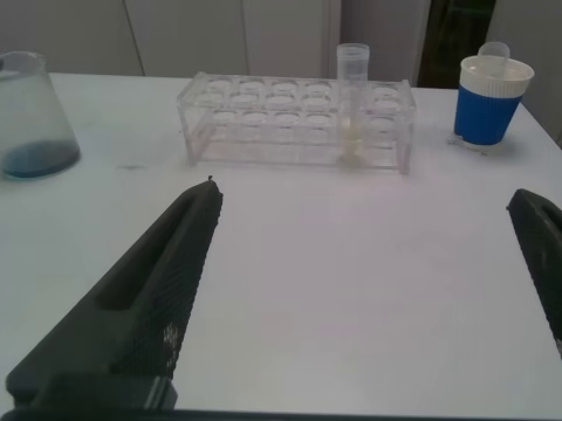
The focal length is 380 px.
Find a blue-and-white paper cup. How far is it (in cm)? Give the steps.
Pixel: (495, 76)
Endpoints: (488, 145), (499, 56)
Apparent size = sqrt((499 - 488)^2 + (145 - 56)^2) = 90 px
Real size: about 9.8 cm
Depth = focal length * real size / apparent size = 380 * 9.8 / 90 = 41.4 cm
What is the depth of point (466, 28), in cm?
258.4
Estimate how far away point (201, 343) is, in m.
0.26
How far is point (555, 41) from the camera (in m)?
1.40
